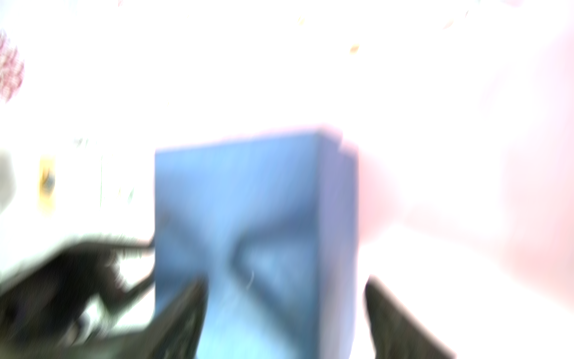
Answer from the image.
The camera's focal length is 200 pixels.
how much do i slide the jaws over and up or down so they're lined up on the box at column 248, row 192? left 0.02 m, then up 0.04 m
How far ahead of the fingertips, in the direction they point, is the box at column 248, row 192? 0.02 m
